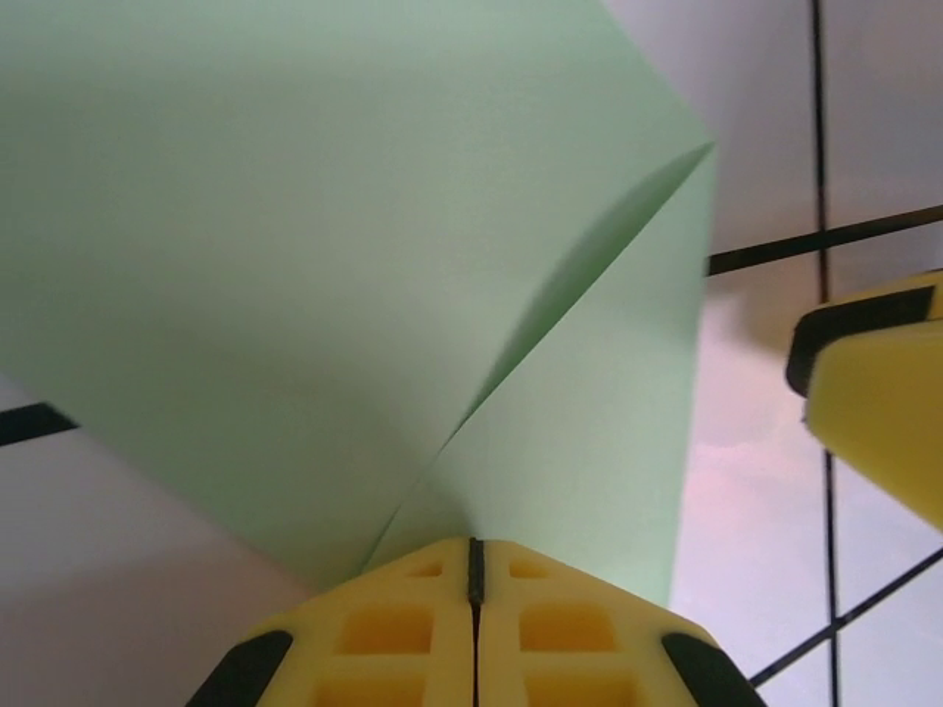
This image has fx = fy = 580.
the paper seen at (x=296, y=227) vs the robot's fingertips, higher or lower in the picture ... Higher.
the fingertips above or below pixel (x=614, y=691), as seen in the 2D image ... Above.
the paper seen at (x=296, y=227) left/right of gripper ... Left.
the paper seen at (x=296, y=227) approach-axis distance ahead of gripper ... 9 millimetres.
